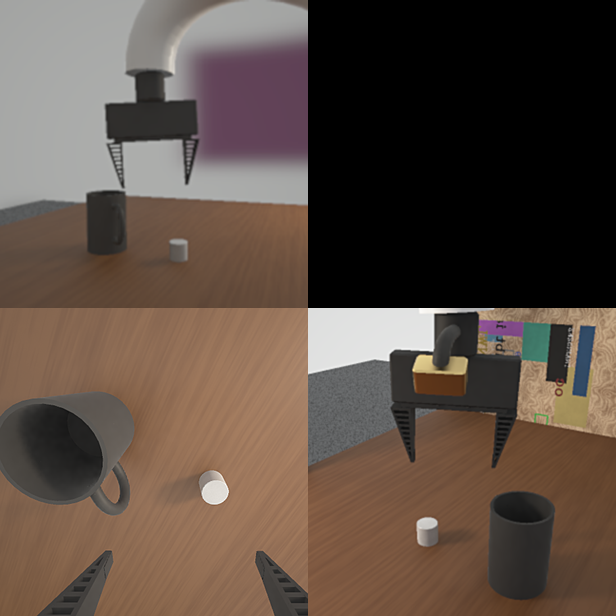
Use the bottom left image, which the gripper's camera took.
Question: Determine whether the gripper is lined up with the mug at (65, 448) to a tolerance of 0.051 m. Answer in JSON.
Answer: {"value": false}

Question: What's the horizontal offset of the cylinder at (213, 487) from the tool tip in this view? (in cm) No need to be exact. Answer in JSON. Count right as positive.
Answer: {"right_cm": 3}

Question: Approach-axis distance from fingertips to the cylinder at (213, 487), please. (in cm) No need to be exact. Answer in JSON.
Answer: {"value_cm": 9}

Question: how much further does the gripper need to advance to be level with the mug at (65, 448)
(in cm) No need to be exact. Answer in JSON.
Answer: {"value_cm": 9}

